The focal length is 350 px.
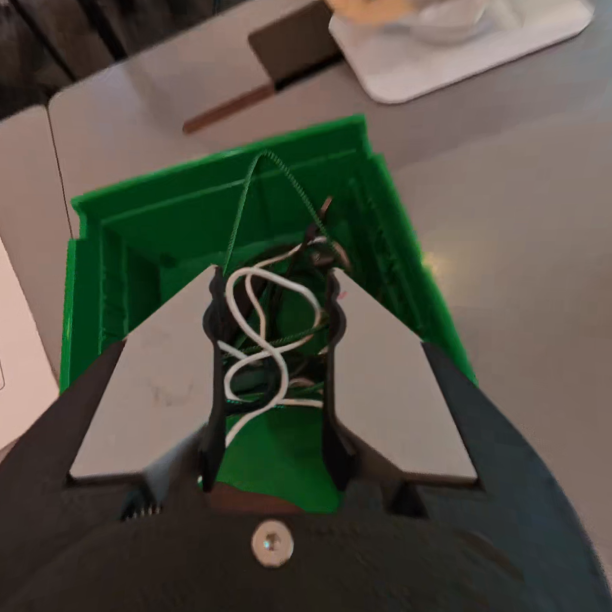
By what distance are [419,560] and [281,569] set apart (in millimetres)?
19

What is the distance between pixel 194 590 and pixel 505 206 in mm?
342

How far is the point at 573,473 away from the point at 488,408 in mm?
224

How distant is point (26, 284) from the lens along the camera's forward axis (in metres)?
0.33

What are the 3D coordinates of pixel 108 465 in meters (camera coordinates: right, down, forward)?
(-0.037, 0.029, 0.061)

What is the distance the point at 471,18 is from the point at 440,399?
452 mm

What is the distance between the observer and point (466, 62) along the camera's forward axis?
0.36 m

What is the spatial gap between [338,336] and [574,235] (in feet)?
0.94

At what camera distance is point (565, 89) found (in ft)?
1.12

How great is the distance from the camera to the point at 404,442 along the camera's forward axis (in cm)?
7.0

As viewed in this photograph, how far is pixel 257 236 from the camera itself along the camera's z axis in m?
0.31

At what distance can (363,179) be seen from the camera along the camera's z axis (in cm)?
24.8

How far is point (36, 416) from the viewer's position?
285 mm

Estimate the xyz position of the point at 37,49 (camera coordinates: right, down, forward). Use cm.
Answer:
(-147.9, -140.2, 174.1)

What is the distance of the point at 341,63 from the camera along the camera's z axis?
15.26 inches

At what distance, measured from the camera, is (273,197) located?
271mm

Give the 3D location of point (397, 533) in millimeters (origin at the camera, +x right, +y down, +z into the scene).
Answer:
(13, 33, 53)
